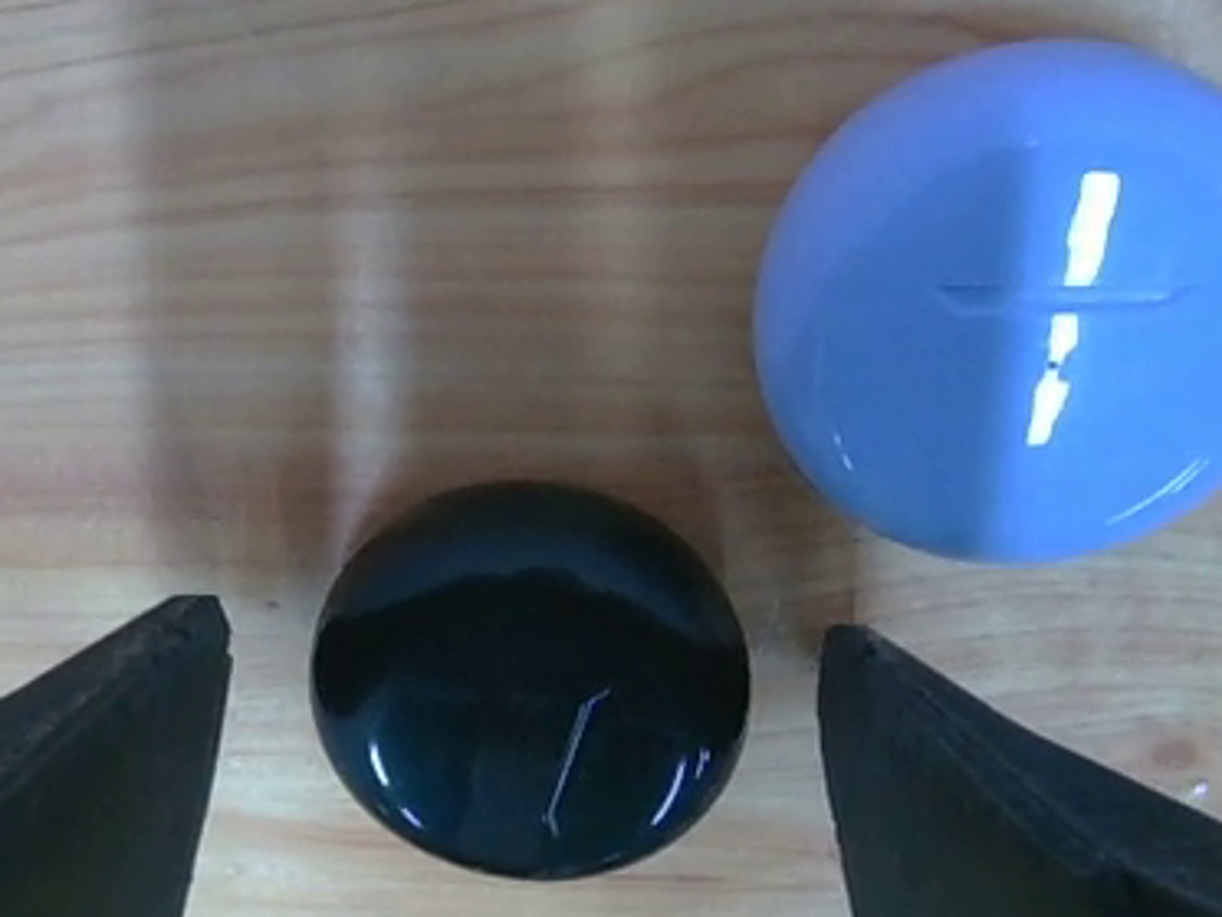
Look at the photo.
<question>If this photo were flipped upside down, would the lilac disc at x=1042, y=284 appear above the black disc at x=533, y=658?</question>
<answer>no</answer>
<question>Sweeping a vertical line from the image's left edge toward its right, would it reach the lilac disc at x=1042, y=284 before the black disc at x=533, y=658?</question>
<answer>no</answer>
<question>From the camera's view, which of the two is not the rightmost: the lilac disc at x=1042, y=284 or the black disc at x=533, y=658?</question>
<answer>the black disc</answer>
